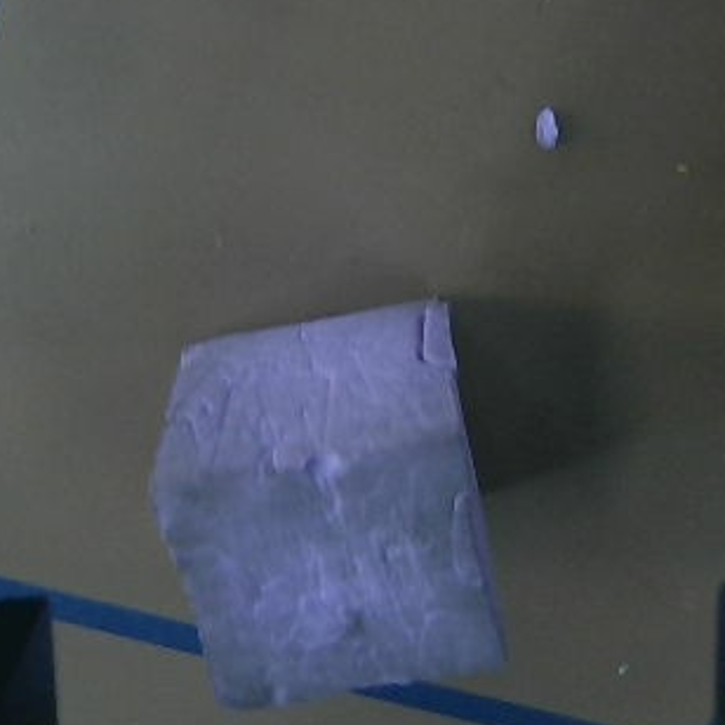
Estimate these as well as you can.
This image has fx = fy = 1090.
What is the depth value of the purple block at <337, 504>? approx. 22.1 centimeters
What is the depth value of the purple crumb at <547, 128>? approx. 24.4 centimeters
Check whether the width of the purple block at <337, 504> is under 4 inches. yes
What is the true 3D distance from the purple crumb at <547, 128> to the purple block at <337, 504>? approx. 9.4 centimeters
